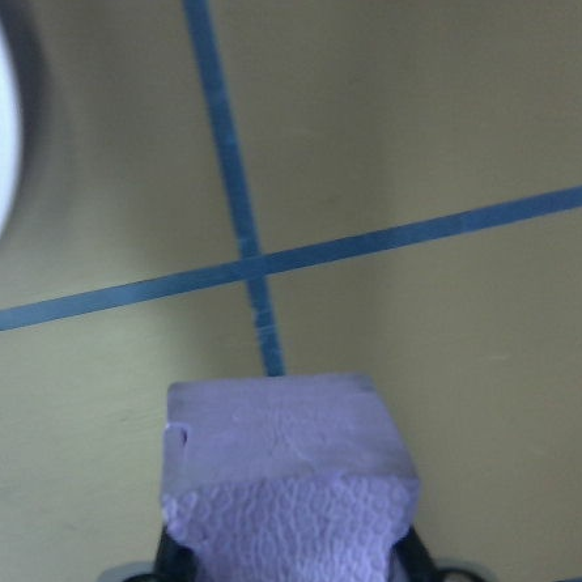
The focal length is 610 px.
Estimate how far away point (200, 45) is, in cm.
23.9
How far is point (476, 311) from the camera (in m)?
0.289
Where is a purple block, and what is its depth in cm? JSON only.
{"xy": [292, 483], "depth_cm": 12.2}
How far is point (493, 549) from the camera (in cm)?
34.7
